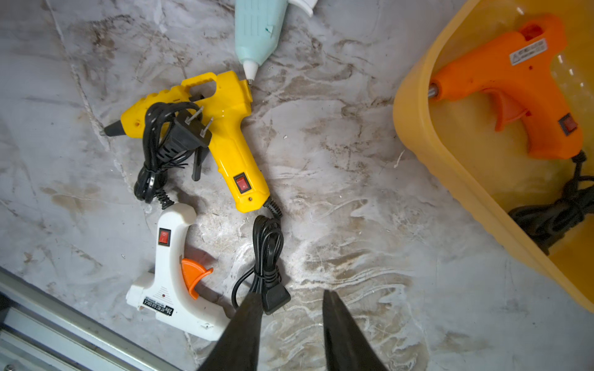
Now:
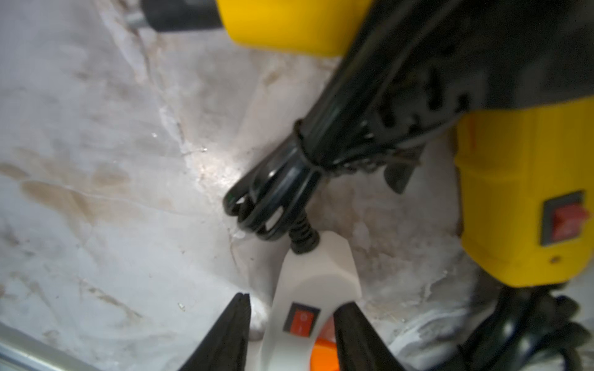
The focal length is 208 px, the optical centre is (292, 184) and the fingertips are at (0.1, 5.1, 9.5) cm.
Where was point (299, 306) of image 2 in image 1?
[161, 229]
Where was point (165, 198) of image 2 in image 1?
[115, 197]
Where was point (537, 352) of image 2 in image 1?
[264, 236]
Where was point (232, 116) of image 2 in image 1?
[140, 160]
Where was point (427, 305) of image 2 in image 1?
[242, 241]
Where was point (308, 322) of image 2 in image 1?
[167, 236]
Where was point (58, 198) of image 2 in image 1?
[68, 202]
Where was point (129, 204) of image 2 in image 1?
[100, 201]
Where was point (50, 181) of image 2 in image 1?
[65, 194]
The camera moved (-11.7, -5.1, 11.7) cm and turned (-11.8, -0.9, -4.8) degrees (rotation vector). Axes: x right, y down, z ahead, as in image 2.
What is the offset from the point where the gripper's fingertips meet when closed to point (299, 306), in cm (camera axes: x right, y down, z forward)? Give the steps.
Same point in image 1: (161, 229)
Lens distortion: small
With the camera's turn undone = (161, 229) rotated by (11.8, 0.9, 4.8) degrees = (166, 175)
Disparity in x = 166 - 299 = -133 px
Pixels from centre = 166 - 292 = -126 px
Depth = (focal length * move right - pixels from centre * move ahead) / disparity = (208 * (-11.7) - (-126) * 11.7) / (-133) = (-2433.6 - (-1474.2)) / (-133) = -959.4 / (-133) = 7.2 cm
Right of the camera ≈ 0.2 cm
Down from the camera ≈ 4.0 cm
Offset = (right, down, depth) - fingertips = (0.2, 4.0, 7.2) - (0.1, 5.1, 9.5) = (0.1, -1.1, -2.3) cm
If I closed now, would that point be between the fingertips? no
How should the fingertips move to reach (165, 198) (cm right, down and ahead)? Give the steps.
Same point in image 1: (115, 197)
Lens distortion: small
With the camera's turn undone = (115, 197) rotated by (11.8, 0.9, 4.8) degrees = (119, 139)
Disparity in y = 139 - 198 = -59 px
Pixels from centre = 139 - 184 = -45 px
Depth = (focal length * move down - pixels from centre * move ahead) / disparity = (208 * (-5.1) - (-45) * 11.7) / (-59) = (-1060.8 - (-526.5)) / (-59) = -534.3 / (-59) = 9.1 cm
Right of the camera = (x - centre x) * depth / focal length = (165 - 292) * 9.1 / 208 = -5.6 cm
Down from the camera = (y - centre y) * depth / focal length = (198 - 184) * 9.1 / 208 = 0.6 cm
Offset = (right, down, depth) - fingertips = (-5.6, 0.6, 9.1) - (0.1, 5.1, 9.5) = (-5.7, -4.5, -0.4) cm
If I closed now, would that point be between the fingertips? no
